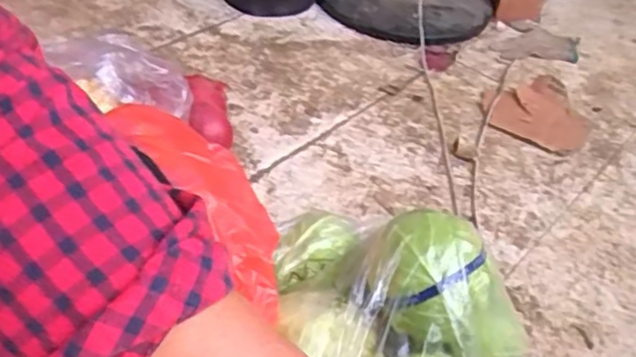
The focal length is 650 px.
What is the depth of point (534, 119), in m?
1.244
